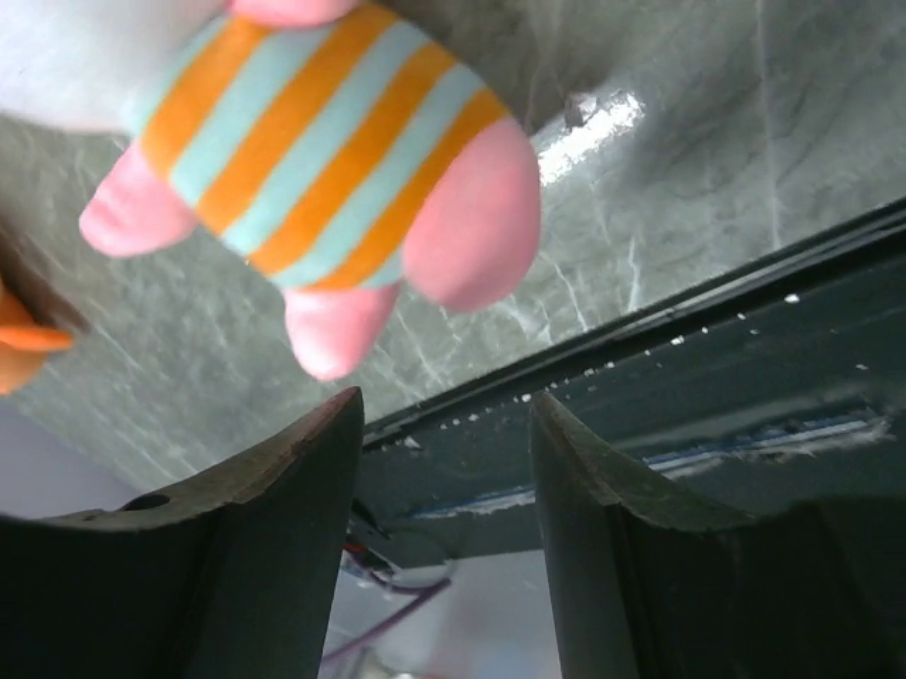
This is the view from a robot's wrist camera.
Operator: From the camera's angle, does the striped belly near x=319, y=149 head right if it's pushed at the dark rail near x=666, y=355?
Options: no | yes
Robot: yes
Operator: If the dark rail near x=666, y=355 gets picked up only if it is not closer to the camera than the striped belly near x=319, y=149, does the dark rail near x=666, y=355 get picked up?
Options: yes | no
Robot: yes
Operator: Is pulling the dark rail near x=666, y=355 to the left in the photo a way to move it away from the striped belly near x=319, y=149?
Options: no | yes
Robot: no
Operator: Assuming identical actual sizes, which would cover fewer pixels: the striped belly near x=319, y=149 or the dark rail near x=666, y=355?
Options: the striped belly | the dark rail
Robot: the dark rail
